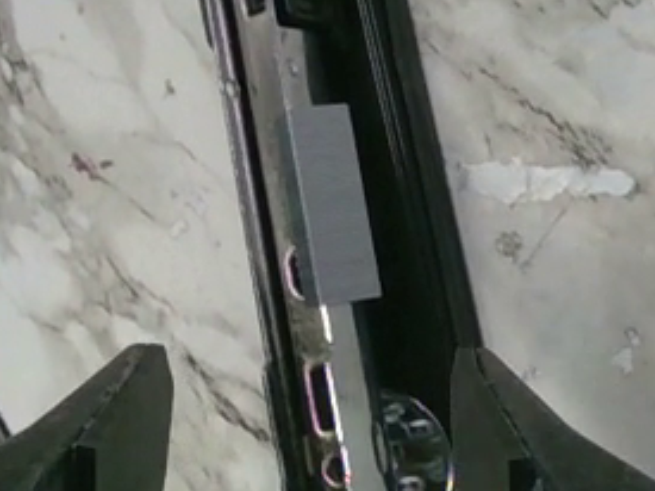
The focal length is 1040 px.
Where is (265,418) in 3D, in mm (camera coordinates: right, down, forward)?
(-14, 40, 239)

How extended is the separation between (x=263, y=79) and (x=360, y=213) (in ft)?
0.104

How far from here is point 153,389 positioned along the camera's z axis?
0.446ft

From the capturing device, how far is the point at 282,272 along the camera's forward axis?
193 mm

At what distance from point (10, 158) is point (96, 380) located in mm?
166

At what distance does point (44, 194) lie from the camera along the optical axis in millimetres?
275

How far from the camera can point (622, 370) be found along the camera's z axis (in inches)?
7.53

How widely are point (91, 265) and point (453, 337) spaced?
0.111 m

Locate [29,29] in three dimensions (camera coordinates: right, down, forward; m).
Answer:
(-0.078, -0.057, 0.274)

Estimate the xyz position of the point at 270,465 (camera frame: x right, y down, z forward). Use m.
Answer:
(-0.013, 0.051, 0.239)

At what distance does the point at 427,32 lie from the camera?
0.209 metres

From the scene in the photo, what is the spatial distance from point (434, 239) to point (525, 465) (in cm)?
10.4

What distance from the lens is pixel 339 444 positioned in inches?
7.37

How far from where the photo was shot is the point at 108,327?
26.6 cm

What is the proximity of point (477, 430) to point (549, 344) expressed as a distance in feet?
0.268

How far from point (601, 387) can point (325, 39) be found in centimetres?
8.5

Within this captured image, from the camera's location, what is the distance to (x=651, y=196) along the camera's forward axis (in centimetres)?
18.6

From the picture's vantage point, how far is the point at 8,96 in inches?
11.04
